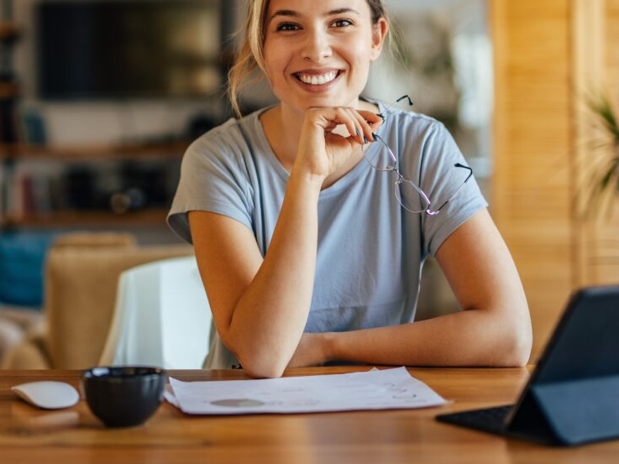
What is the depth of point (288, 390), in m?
1.08
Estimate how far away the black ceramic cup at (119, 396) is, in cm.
94.9
